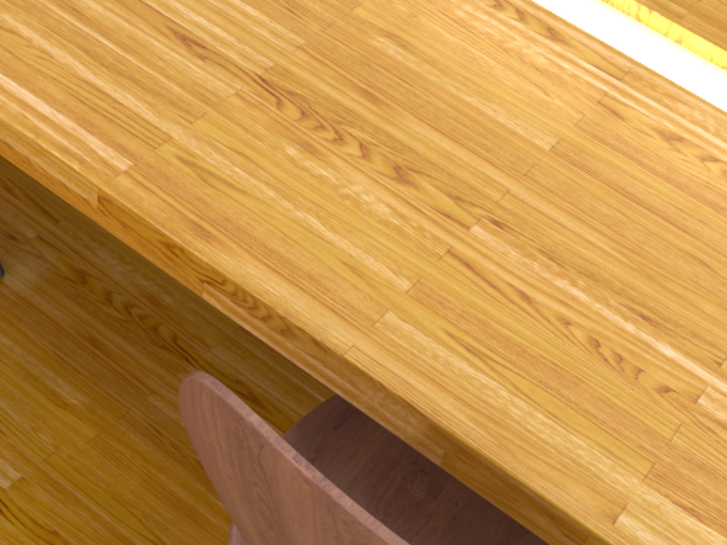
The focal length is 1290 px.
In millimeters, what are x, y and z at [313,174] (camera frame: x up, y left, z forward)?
(87, 43, 1138)

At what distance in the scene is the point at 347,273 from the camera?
107 centimetres

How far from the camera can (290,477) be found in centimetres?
85

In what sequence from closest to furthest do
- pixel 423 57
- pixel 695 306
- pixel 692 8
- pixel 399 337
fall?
pixel 399 337, pixel 695 306, pixel 423 57, pixel 692 8

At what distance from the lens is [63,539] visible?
5.03ft

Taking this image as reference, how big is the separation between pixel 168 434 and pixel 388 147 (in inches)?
24.8

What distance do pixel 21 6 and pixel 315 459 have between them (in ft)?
1.66

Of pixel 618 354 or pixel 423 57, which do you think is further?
pixel 423 57

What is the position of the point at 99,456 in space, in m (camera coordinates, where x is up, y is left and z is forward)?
(-0.23, 0.32, 1.61)

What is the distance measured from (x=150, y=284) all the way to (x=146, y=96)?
0.67 metres

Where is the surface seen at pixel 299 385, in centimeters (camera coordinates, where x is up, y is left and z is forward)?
(-15, 8, 173)

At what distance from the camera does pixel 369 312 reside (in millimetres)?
1045

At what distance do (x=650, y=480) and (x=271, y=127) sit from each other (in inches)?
17.9

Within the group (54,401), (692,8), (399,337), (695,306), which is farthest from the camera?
(54,401)

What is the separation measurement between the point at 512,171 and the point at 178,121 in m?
0.31

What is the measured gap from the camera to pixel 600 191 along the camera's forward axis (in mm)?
1187

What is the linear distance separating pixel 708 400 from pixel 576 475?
0.49 ft

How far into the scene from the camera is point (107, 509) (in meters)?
1.57

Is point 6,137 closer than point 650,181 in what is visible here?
Yes

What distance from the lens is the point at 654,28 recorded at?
1.40 meters

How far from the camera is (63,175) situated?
111 centimetres

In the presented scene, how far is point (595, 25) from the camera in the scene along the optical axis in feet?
4.57

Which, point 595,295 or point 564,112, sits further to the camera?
point 564,112
